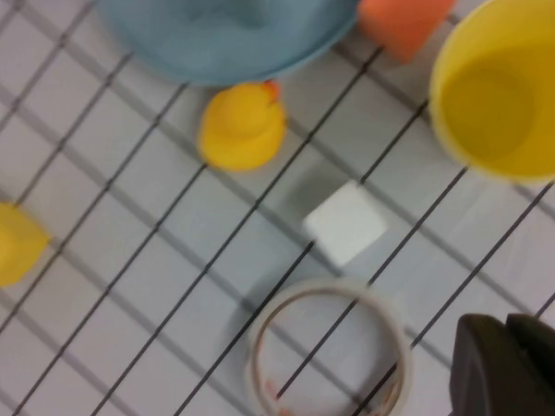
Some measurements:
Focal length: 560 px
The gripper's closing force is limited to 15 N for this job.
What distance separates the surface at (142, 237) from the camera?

348 mm.

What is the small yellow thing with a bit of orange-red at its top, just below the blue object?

It looks like a yellow toy duck.

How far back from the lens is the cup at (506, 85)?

311 mm.

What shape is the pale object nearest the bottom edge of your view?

It is a round, open ring.

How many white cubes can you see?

One.

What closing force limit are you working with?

15 N.

